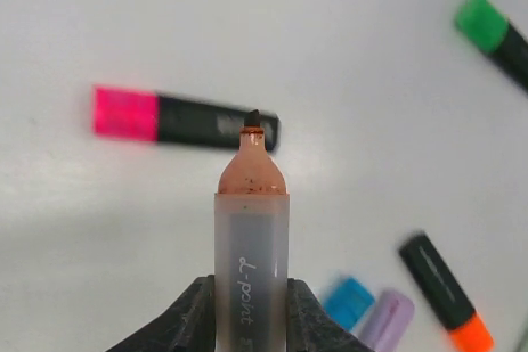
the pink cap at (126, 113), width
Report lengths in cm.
3.2 cm
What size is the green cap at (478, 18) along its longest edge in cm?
3.7 cm
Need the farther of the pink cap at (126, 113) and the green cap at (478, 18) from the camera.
The green cap
